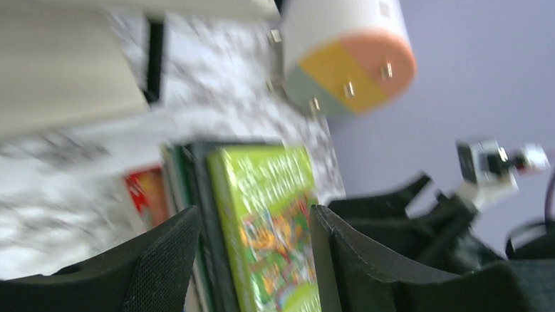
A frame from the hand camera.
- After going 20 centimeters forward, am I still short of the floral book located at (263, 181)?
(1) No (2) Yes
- (1)
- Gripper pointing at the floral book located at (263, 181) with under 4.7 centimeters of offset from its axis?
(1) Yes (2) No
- (2)
